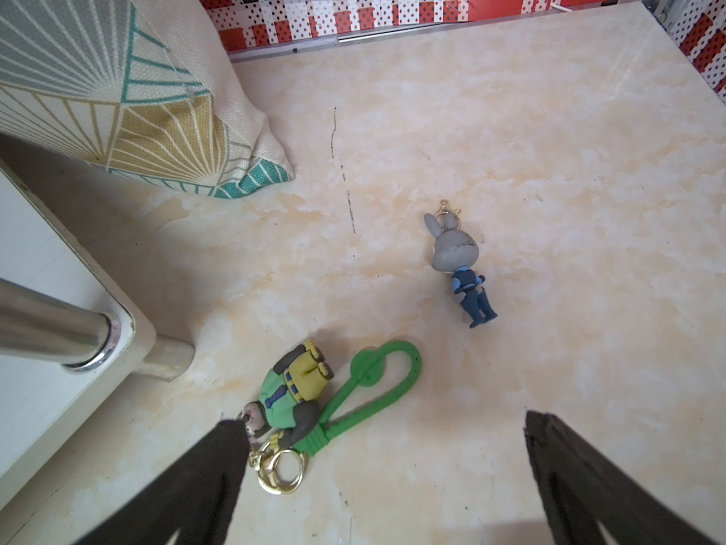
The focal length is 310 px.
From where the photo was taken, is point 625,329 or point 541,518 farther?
point 625,329

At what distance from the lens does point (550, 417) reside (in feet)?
0.280

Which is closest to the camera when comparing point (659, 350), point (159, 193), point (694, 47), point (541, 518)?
point (541, 518)

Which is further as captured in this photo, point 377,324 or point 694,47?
point 694,47

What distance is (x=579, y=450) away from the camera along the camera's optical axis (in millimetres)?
72

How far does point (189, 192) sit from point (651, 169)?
0.399 meters

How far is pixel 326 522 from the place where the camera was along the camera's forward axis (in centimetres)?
18.0

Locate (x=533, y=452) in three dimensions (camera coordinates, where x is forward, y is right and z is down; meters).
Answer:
(0.092, 0.053, 0.052)

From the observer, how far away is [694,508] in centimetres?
15.4

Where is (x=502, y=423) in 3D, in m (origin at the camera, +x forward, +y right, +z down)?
(0.185, 0.088, 0.087)

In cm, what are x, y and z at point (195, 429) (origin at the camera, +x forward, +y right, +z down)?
(21.3, -11.0, 9.7)

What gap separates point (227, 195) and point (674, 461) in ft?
1.188

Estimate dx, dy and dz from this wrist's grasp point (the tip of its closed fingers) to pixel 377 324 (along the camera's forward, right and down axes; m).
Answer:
(0.128, 0.004, -0.014)

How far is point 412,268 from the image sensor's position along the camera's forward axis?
0.237 m

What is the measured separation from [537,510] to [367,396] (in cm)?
11.2

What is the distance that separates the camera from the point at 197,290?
0.257 meters

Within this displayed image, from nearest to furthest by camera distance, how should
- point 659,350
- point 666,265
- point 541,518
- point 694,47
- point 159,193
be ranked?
1. point 541,518
2. point 659,350
3. point 666,265
4. point 159,193
5. point 694,47

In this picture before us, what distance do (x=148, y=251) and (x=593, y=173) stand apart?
0.391 m

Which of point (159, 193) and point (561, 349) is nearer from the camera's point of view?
point (561, 349)

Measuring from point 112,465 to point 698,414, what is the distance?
368mm

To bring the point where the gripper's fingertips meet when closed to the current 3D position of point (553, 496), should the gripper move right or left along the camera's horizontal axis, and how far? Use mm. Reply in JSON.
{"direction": "right", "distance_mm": 45}

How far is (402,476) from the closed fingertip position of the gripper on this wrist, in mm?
110

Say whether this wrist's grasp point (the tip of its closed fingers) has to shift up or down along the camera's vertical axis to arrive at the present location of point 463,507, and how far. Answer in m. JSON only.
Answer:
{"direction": "down", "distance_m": 0.076}

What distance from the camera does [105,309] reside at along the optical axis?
18.2cm

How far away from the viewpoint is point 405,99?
317 millimetres

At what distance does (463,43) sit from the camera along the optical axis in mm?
343

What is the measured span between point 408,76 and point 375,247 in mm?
203
